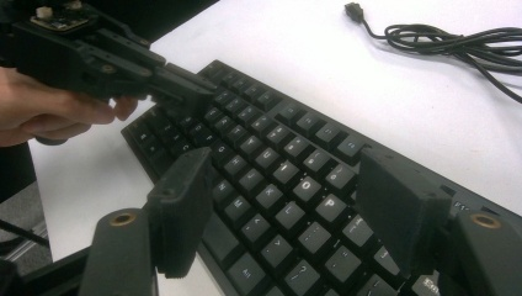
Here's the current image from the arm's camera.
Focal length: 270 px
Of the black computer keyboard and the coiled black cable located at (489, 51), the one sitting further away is the coiled black cable.
